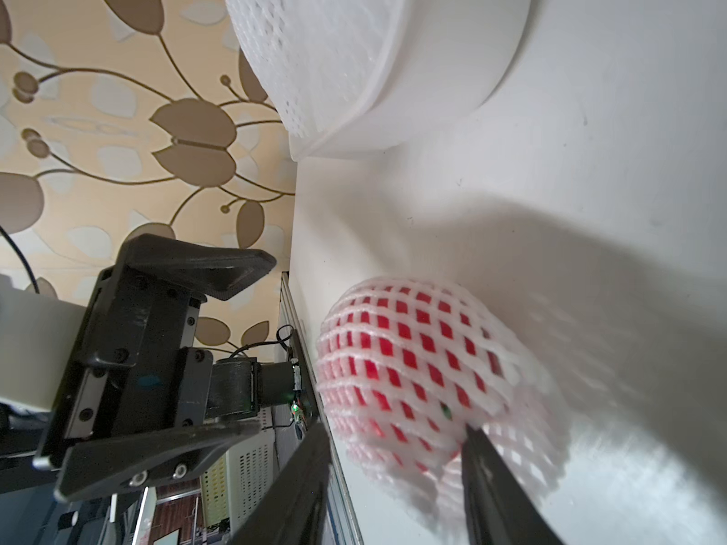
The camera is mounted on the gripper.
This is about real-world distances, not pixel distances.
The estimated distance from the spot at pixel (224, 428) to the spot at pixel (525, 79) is 232 mm.
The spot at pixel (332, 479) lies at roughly 377 mm from the camera.
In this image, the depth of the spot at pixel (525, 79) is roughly 113 mm.
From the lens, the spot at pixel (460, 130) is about 147 mm away.
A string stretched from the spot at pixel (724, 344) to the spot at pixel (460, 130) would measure 121 mm.
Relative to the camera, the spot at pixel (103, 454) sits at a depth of 168 mm.
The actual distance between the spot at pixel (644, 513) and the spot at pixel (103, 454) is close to 231 mm.
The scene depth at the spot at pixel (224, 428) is 196 mm.
